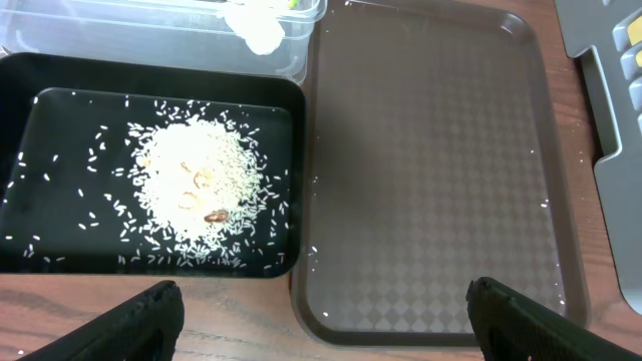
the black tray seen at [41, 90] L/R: left
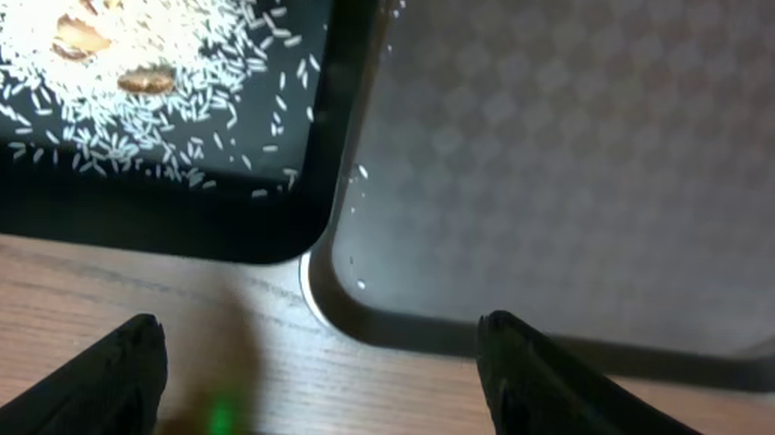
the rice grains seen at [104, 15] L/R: left
